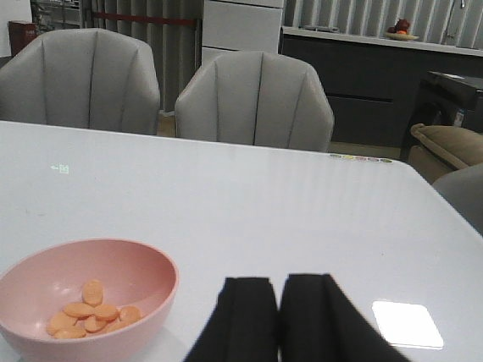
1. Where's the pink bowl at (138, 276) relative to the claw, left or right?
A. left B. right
A
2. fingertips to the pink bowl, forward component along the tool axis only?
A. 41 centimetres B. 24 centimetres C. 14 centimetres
B
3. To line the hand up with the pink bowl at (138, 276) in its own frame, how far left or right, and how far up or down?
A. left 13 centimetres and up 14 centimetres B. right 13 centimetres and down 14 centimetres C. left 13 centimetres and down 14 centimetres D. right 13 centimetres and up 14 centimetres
C
